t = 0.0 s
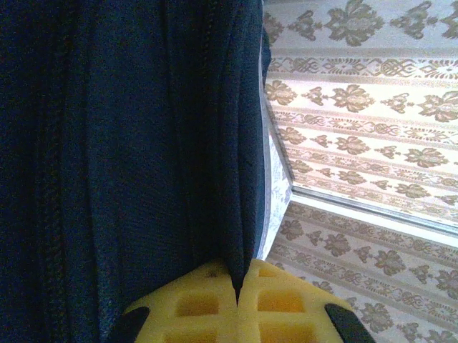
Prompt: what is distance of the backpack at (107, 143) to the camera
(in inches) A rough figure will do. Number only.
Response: 3

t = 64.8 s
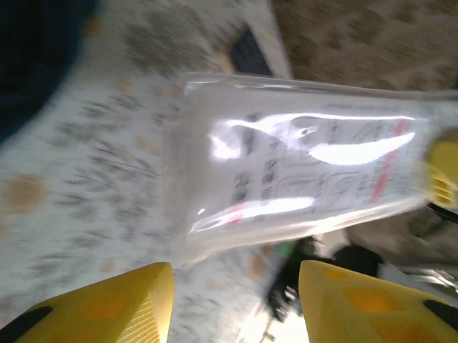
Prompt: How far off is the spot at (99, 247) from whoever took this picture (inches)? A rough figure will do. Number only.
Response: 10

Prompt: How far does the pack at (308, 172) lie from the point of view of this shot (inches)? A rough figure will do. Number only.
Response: 5

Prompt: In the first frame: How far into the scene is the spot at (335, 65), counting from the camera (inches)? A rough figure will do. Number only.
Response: 17

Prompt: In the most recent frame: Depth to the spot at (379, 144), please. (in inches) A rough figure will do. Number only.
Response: 6

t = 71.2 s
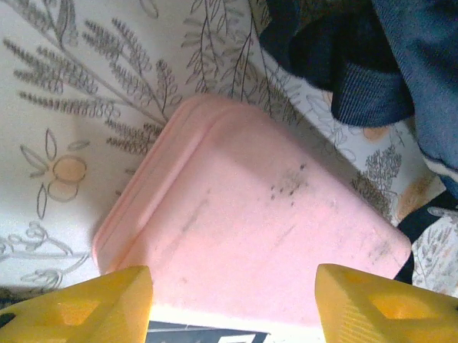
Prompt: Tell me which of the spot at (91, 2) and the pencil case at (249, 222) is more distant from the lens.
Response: pencil case at (249, 222)

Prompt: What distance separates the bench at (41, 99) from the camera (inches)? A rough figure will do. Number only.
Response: 4

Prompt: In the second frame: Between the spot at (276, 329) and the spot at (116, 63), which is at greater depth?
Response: spot at (276, 329)

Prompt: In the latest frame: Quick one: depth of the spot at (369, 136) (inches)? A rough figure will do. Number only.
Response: 7

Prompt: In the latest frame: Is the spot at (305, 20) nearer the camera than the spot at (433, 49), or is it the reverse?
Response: spot at (433, 49)

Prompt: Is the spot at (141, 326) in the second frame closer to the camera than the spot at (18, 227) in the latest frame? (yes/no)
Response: yes

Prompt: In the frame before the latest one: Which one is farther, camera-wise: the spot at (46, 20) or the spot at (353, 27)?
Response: spot at (353, 27)

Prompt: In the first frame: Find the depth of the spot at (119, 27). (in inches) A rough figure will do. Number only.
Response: 3

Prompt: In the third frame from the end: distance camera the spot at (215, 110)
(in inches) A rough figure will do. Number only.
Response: 4

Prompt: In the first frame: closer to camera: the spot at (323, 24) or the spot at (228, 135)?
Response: spot at (228, 135)

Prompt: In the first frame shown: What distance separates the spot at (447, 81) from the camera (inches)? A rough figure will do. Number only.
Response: 15

